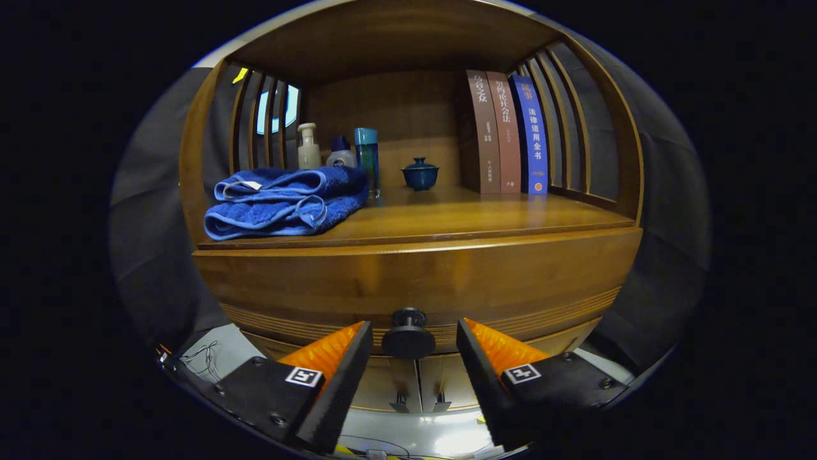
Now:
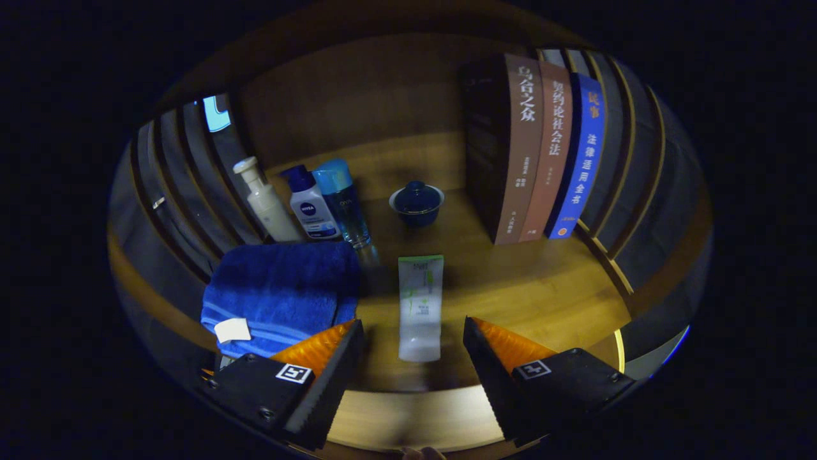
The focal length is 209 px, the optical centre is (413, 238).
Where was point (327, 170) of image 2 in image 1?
[361, 128]
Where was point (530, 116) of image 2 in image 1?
[483, 99]
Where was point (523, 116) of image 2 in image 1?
[479, 99]
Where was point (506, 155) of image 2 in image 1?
[474, 123]
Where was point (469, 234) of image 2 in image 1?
[459, 191]
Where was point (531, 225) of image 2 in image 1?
[507, 176]
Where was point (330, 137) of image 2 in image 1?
hidden
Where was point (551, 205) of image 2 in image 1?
[519, 161]
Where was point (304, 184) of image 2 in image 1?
[342, 147]
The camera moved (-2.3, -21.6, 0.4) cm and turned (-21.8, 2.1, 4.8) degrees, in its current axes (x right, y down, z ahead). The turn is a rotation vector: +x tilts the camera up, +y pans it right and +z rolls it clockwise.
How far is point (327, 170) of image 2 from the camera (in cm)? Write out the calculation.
Match in image 1: (361, 128)
Lens distortion: too large to triangulate
Depth ≈ 19.3 cm
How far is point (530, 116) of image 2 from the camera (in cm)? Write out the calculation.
Match in image 1: (483, 99)
Lens distortion: too large to triangulate
Depth ≈ 13.6 cm
